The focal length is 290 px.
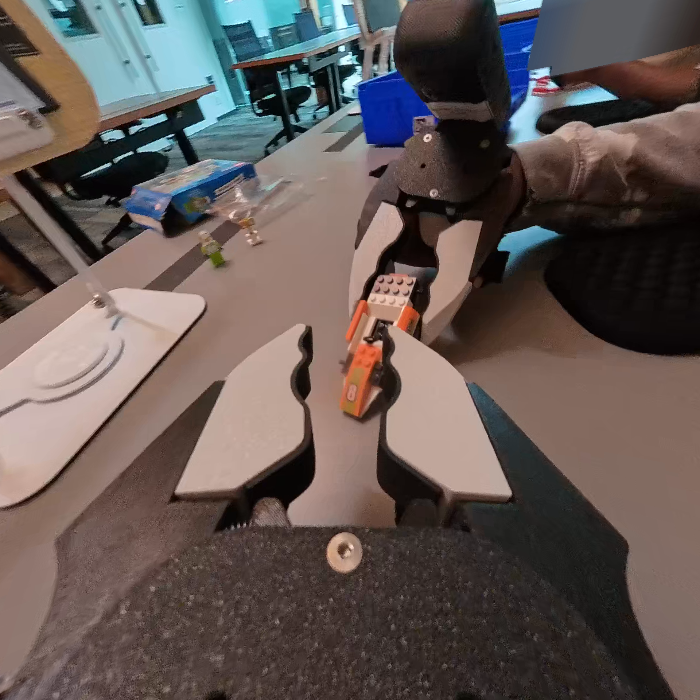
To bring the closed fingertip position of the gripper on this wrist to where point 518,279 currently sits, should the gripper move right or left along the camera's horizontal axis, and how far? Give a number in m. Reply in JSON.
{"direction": "right", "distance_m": 0.161}

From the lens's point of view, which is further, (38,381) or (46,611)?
(38,381)

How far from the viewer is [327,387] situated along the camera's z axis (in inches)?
9.02

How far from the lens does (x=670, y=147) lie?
0.720ft

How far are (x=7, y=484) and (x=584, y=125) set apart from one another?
50.9 centimetres

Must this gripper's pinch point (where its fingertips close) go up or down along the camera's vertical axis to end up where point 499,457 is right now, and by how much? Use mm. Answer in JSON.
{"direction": "down", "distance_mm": 35}

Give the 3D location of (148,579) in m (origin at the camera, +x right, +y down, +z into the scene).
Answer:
(-0.031, 0.035, 0.045)

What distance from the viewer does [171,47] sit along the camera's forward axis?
13.755ft

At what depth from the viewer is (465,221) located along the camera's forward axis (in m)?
0.20

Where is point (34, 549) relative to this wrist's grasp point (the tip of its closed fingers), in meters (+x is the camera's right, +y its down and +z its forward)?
(-0.192, 0.131, 0.036)

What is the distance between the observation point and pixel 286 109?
2.76 m

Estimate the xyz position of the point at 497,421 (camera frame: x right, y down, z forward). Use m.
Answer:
(0.040, 0.020, 0.080)

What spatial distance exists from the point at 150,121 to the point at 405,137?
2019mm

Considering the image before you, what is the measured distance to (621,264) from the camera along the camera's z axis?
240 millimetres

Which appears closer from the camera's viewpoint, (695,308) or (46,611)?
(46,611)

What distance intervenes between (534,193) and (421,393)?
24.7 cm

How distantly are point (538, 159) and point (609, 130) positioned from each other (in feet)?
0.20

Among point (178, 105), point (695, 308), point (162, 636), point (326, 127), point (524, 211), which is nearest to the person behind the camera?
point (162, 636)

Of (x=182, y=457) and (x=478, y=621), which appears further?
(x=182, y=457)

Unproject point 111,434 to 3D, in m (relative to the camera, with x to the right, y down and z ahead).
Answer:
(-0.186, 0.066, 0.229)

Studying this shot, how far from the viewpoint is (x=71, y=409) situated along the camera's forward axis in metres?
0.25

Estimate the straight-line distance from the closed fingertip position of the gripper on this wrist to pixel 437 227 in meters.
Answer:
0.14

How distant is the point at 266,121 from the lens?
443.8 centimetres

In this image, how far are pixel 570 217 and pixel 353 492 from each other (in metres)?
0.30

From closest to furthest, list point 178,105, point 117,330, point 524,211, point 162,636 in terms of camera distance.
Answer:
point 162,636 < point 524,211 < point 117,330 < point 178,105

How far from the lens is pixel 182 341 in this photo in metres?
0.29

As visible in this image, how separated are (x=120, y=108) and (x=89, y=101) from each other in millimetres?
1970
